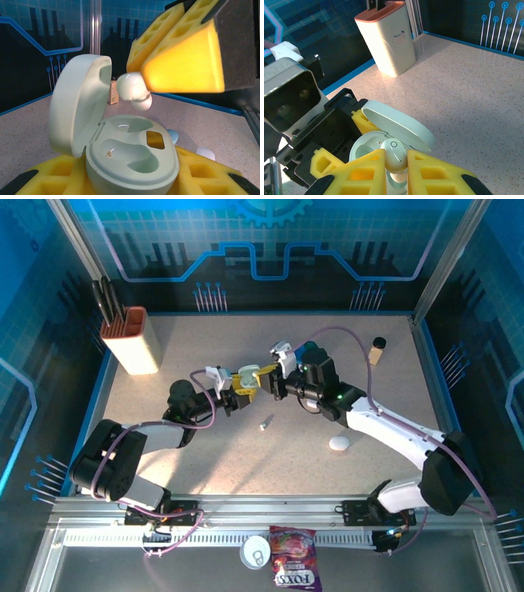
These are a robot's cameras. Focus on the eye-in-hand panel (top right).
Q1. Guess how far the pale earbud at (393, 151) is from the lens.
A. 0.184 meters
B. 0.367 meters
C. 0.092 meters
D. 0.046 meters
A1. C. 0.092 meters

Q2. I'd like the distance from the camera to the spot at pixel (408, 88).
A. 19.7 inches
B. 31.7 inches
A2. A. 19.7 inches

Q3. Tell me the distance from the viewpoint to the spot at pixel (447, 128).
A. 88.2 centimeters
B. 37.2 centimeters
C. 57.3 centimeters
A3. B. 37.2 centimeters

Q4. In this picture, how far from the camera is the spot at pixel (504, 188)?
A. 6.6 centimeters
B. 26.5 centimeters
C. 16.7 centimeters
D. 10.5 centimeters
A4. B. 26.5 centimeters

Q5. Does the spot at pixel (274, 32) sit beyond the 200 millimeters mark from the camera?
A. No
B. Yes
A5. B. Yes

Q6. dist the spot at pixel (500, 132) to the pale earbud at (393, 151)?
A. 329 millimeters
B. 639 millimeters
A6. A. 329 millimeters

